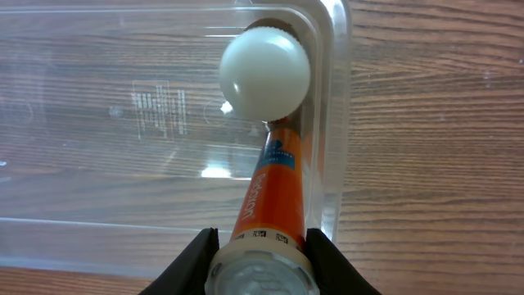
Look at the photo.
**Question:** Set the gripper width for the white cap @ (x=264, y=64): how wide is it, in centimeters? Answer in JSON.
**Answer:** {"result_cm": 3.0}

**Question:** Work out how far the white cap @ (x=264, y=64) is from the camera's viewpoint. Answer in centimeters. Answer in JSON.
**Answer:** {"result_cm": 8.3}

